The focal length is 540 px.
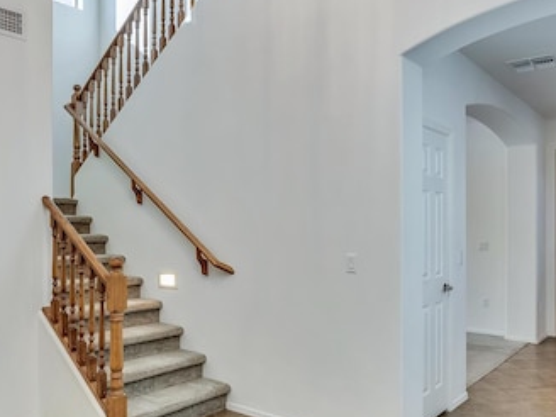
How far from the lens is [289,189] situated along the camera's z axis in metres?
3.57

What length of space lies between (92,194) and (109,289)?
2118mm

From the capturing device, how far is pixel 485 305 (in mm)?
6792

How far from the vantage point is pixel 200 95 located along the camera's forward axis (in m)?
4.07

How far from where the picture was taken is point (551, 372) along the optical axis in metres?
5.14

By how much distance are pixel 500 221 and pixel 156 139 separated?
14.4 feet

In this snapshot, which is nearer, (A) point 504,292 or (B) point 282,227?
(B) point 282,227

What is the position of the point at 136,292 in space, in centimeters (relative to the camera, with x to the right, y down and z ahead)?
(-119, 70, 435)

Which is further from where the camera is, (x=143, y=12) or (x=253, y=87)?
(x=143, y=12)

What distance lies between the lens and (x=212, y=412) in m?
3.73

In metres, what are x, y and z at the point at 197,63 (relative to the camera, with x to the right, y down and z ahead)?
(-0.63, -1.11, 4.11)

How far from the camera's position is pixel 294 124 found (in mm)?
3561

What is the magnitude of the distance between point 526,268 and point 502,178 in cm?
110

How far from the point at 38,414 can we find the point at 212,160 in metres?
2.14

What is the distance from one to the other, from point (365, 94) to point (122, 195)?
91.7 inches

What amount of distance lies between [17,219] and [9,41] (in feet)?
3.80

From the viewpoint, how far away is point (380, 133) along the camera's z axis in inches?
125

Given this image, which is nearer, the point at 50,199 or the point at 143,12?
the point at 50,199

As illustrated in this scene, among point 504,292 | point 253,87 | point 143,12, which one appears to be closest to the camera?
point 253,87

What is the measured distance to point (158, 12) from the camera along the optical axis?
4.77 meters

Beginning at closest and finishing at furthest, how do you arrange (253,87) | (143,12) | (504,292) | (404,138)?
(404,138) → (253,87) → (143,12) → (504,292)

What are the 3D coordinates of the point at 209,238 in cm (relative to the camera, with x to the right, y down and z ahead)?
(-52, 23, 398)

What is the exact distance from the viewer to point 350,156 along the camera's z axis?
331 centimetres
